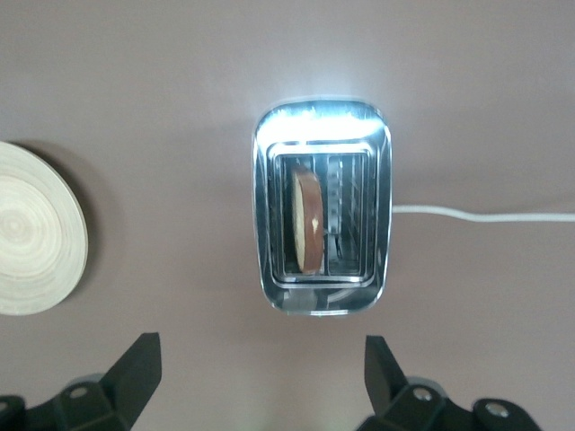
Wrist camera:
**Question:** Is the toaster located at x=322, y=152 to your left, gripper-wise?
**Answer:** No

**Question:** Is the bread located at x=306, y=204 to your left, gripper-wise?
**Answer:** No

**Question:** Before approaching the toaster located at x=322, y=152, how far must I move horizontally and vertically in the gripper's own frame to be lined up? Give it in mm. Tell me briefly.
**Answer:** Go 47 mm right and 104 mm up.

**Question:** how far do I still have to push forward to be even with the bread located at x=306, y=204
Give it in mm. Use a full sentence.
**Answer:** The forward distance from the fingertips along the approach axis to the bread located at x=306, y=204 is 178 mm.

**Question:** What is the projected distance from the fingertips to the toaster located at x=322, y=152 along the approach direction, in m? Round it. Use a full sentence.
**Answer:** The approach depth from the fingertips to the toaster located at x=322, y=152 is about 0.22 m.

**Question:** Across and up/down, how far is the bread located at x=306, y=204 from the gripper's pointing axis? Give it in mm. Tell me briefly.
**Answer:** Move the gripper 29 mm right and 52 mm up.

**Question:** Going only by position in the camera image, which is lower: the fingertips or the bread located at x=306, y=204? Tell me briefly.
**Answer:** In the camera image, the fingertips appear lower than the bread located at x=306, y=204.

